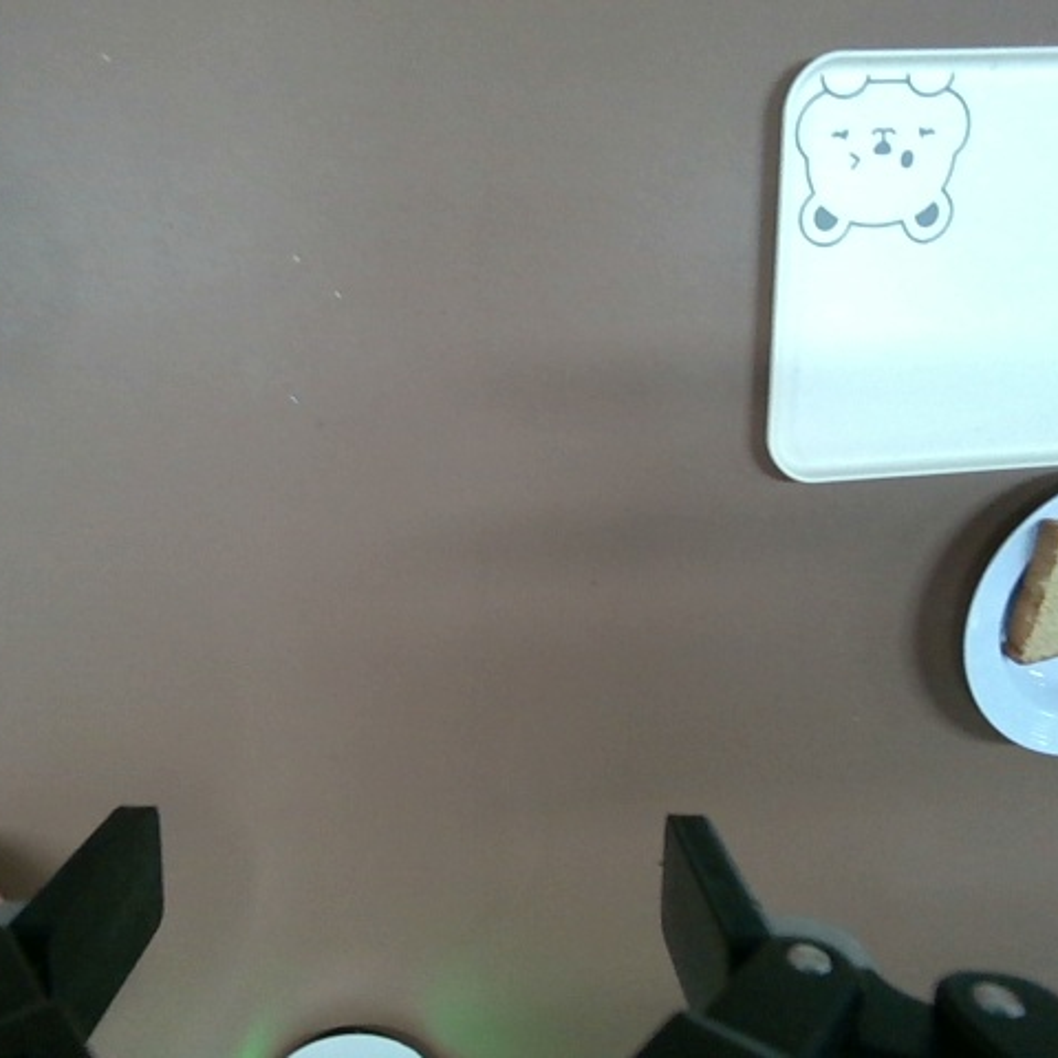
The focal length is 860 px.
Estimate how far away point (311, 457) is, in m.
0.552
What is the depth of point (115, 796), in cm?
60.1
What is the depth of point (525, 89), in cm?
50.8
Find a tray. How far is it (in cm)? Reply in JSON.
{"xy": [973, 247], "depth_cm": 56.0}
